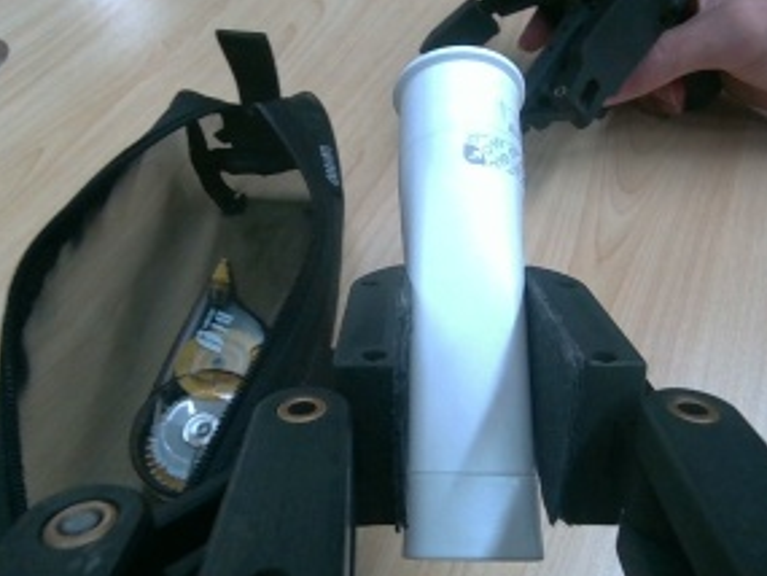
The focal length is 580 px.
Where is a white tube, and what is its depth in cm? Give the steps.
Pixel: (464, 246)
Edges: (414, 305), (524, 301)
Apparent size = √((524 - 414)² + (305 - 301)²) = 110 px
Physical size ≈ 1.9 cm
Distance from the camera = focal length · physical size / apparent size = 580 · 1.9 / 110 = 10.0 cm
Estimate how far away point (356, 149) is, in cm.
29.8
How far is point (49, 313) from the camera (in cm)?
16.4
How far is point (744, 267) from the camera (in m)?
0.253
